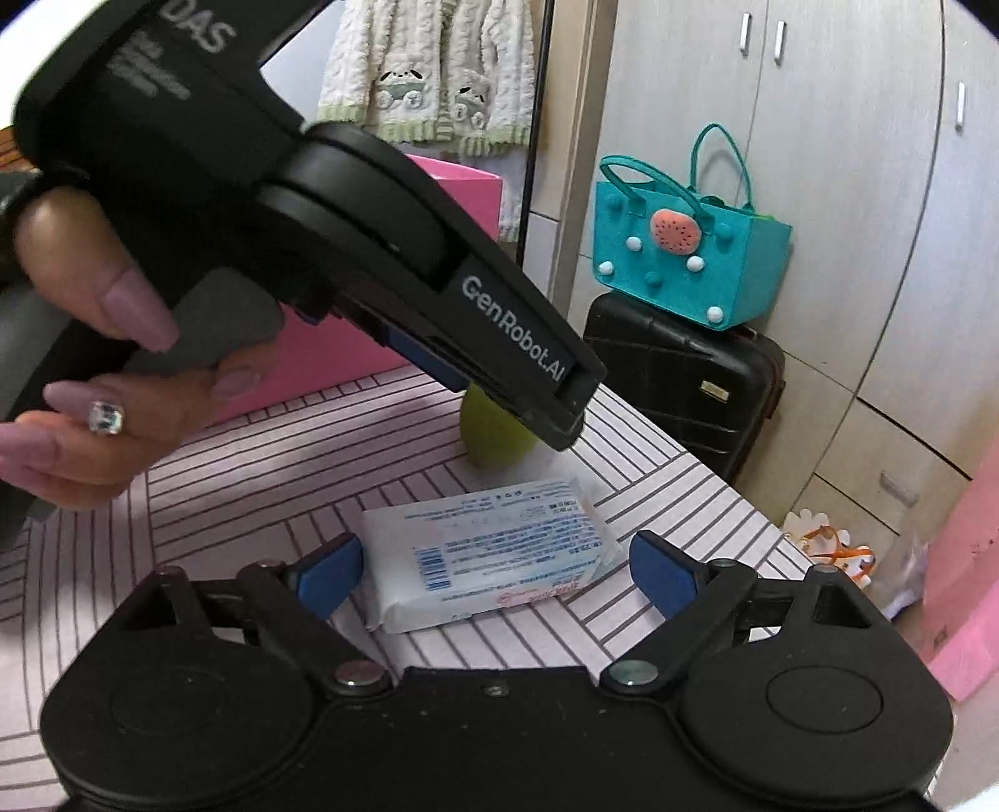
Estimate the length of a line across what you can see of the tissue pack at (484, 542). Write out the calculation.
Actual size ≈ 4.3 cm
Edges: (475, 491), (497, 610)
Size in the image = √((497 − 475)² + (610 − 491)²) = 121 px
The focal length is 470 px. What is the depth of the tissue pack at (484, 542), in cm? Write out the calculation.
Depth = focal length × actual size / size in the image = 470 × 4.3 / 121 = 16.7 cm
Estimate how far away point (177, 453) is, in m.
0.193
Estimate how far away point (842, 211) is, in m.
0.562
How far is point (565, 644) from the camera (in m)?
0.148
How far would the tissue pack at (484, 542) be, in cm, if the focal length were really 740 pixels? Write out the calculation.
Depth = focal length × actual size / size in the image = 740 × 4.3 / 121 = 26.3 cm
